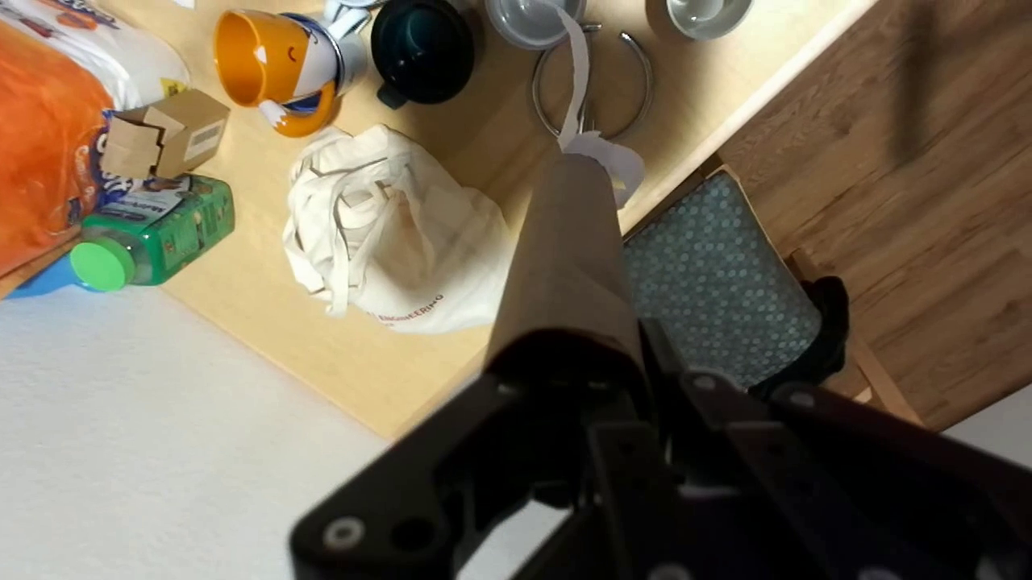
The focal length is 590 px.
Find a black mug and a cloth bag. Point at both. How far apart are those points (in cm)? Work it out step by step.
Black mug: at (421, 51), depth ≈ 60.1 cm
Cloth bag: at (403, 250), depth ≈ 65.3 cm
Gap in the image plane ≈ 20.0 cm
Depth gap = 65.3 - 60.1 = 5.2 cm
Distance = sqrt(gap in the image plane^2 + depth gap^2) = sqrt(20.0^2 + 5.2^2) = 20.7 cm
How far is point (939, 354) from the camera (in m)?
1.619
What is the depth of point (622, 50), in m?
0.625
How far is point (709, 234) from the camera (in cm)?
102.9
